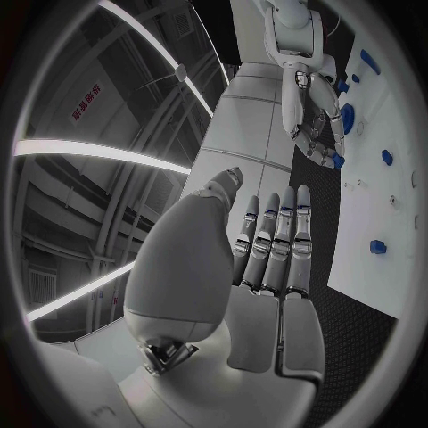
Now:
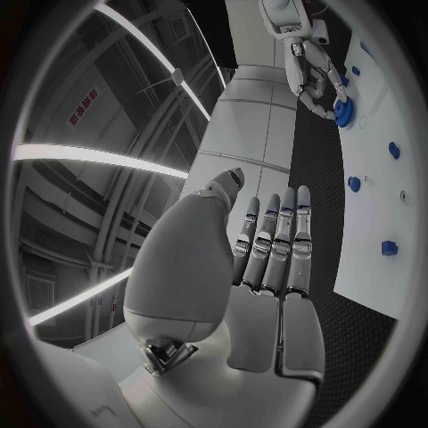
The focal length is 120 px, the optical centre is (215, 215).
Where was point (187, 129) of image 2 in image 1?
[190, 125]
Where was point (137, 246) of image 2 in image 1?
[139, 240]
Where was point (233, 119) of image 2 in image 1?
[236, 116]
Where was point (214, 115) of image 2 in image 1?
[217, 111]
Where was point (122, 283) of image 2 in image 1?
[123, 277]
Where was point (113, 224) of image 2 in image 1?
[115, 218]
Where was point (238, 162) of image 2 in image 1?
[240, 160]
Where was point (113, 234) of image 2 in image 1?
[115, 228]
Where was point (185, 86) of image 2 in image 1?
[189, 82]
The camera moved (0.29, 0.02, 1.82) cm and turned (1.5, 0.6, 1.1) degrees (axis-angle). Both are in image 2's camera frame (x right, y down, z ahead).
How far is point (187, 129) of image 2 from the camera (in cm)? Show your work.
Match in image 1: (190, 125)
Lens distortion: too large to triangulate
Estimated depth ≈ 296.0 cm
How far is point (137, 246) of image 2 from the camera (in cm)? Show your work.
Match in image 1: (139, 240)
Lens distortion: too large to triangulate
Estimated depth ≈ 240.8 cm
